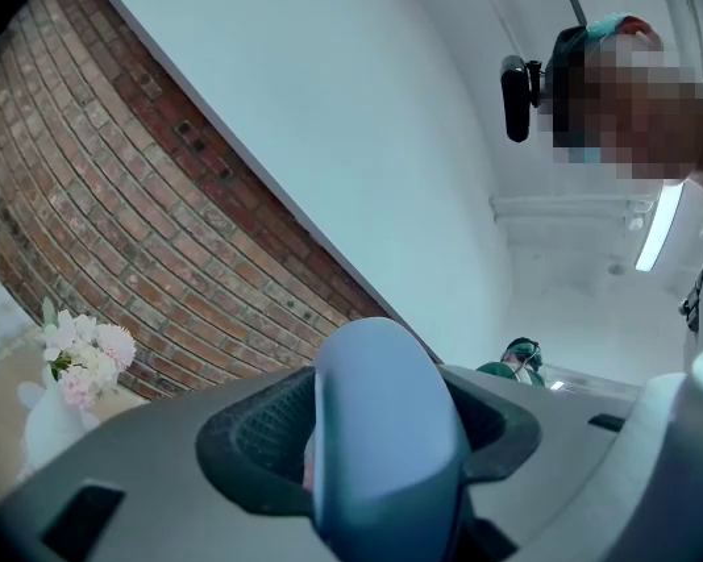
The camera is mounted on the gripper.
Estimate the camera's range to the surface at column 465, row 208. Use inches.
46.5 inches.
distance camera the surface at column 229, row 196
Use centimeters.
58.3 centimeters.
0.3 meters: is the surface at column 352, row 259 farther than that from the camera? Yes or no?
Yes.
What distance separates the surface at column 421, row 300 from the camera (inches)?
39.9 inches.
